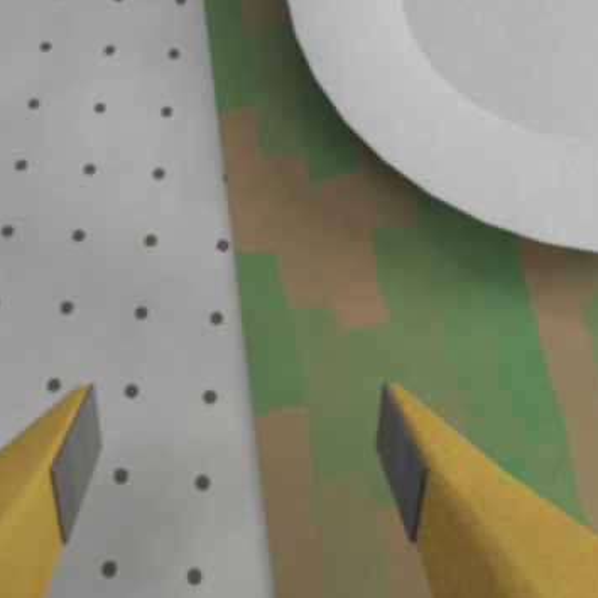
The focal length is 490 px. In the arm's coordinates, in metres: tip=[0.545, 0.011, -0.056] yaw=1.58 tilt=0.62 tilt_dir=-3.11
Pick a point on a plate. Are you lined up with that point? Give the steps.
Plate: pixel (556, 32)
Spot straight below the gripper: (240, 410)
Error right in the picture: about 0.101 m
Error up in the picture: about 0.116 m
Picture right, in the arm's axes = (cos(yaw), sin(yaw)) = (cos(1.58), sin(1.58)) = (-0.009, 1.000)
Picture up, in the arm's axes = (-sin(yaw), cos(yaw)) = (-1.000, -0.009)
Move = error right * picture right + error up * picture up = 0.101 * (-0.009, 1.000) + 0.116 * (-1.000, -0.009) = (-0.117, 0.100) m
New position = tip + move = (0.545, 0.011) + (-0.117, 0.100) = (0.428, 0.111) m
Length of the move = sqrt((-0.117)^2 + 0.100^2) = 0.154 m
Lined up (within 0.02 m)? 0.154 >= 0.02, so no
